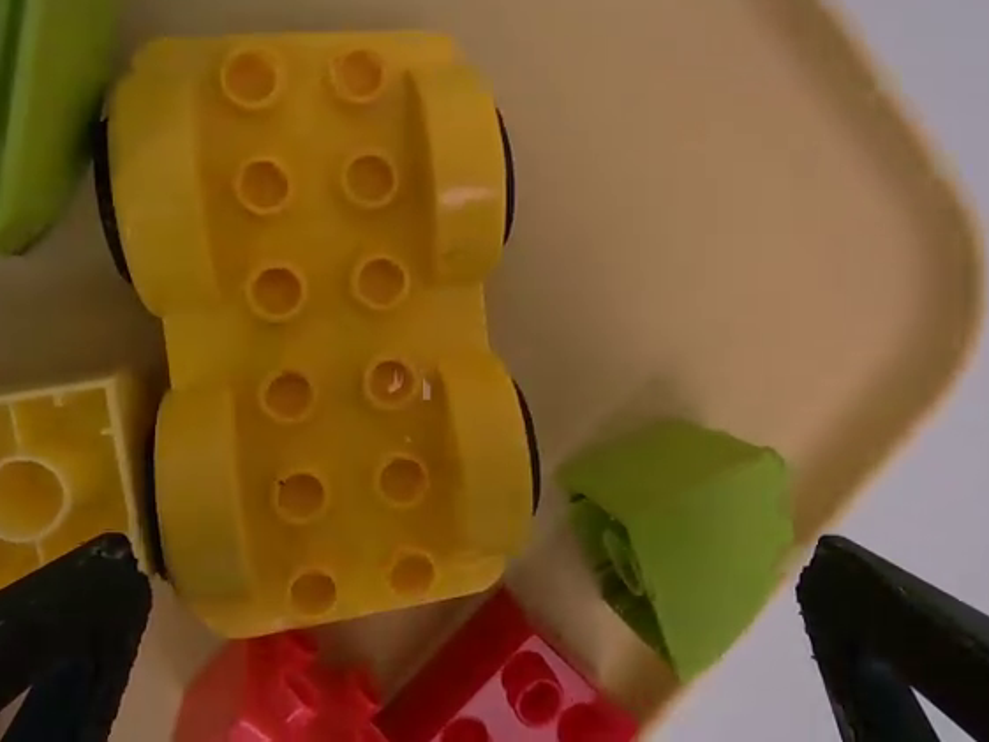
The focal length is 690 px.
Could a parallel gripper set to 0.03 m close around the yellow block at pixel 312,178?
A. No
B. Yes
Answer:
A. No
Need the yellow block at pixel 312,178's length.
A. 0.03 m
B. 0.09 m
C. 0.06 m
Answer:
B. 0.09 m
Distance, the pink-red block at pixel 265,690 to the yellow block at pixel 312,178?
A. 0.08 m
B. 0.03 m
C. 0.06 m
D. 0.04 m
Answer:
A. 0.08 m
